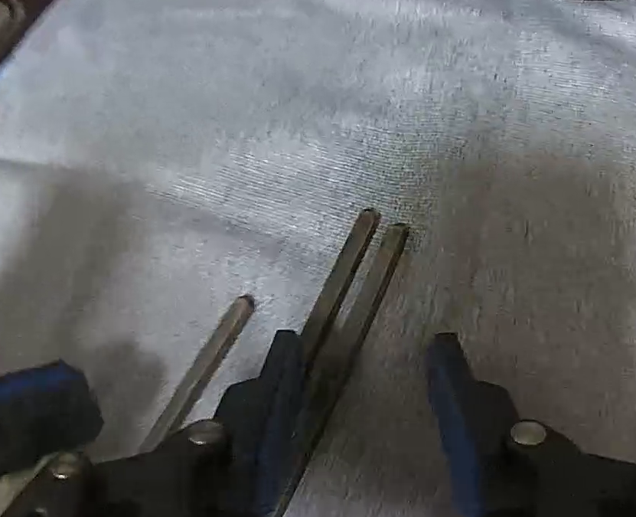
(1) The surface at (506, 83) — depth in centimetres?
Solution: Around 15.4 centimeters.
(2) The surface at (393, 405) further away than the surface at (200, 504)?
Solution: yes
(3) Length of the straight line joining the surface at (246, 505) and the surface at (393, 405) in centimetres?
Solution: About 6.5 centimeters, straight-line.
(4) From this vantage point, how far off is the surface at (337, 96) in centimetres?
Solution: Estimated at 17.5 centimeters.
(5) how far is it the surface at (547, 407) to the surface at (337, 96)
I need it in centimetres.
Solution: I get 13.3 centimeters.
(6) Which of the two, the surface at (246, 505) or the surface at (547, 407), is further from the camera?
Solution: Probably the surface at (547, 407).
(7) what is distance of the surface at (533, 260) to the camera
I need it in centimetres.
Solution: 12.6 centimeters from the camera.
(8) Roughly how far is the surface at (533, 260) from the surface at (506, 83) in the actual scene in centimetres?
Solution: My estimate is 7.1 centimeters.
